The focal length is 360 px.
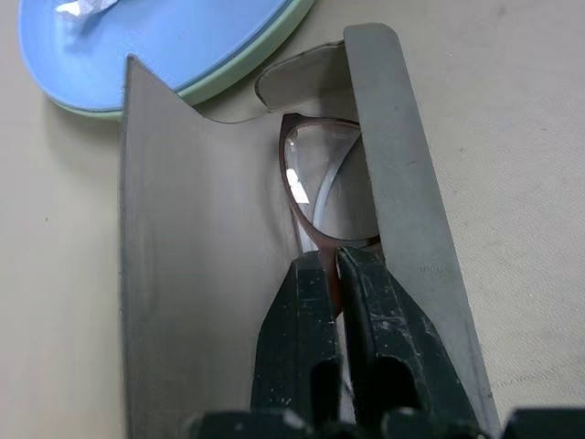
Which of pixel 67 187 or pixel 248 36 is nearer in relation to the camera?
pixel 248 36

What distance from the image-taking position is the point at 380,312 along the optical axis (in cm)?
6.9

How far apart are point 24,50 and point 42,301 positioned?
0.438ft

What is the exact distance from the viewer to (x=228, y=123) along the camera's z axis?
15.7 centimetres

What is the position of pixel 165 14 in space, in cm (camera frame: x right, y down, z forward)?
(-6.7, -10.9, 18.8)

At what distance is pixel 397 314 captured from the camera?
0.228 ft

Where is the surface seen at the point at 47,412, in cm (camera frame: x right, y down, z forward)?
(-10.4, 8.1, 15.0)

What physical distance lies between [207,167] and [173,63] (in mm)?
71

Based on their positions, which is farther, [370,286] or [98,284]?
[98,284]

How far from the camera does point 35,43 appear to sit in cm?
19.5

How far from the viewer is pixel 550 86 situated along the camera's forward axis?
4.92 inches

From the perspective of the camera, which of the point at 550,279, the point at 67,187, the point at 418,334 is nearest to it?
the point at 418,334

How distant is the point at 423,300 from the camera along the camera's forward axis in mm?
93

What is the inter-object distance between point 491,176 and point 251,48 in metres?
0.105

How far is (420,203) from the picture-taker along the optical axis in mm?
100

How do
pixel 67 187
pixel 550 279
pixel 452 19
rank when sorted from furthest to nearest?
pixel 67 187 → pixel 452 19 → pixel 550 279

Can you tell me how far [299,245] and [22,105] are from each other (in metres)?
0.196

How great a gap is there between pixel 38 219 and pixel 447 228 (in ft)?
0.621

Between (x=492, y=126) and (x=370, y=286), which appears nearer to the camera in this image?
(x=370, y=286)

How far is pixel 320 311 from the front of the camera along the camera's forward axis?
7.3 centimetres

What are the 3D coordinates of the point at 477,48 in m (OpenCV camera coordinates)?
(0.070, -0.066, 0.135)

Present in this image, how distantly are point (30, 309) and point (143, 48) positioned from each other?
0.141 metres

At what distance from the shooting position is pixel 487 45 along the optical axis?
13.5cm
